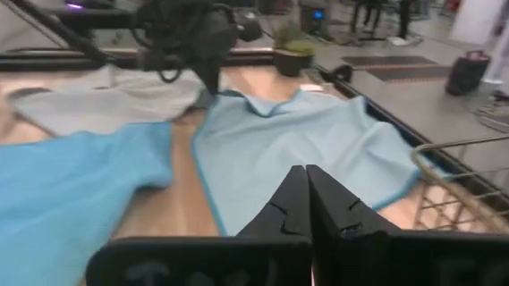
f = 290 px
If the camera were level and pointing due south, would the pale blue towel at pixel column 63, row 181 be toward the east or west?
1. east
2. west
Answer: 1. east
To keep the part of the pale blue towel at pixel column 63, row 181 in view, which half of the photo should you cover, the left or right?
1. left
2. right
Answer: 2. right
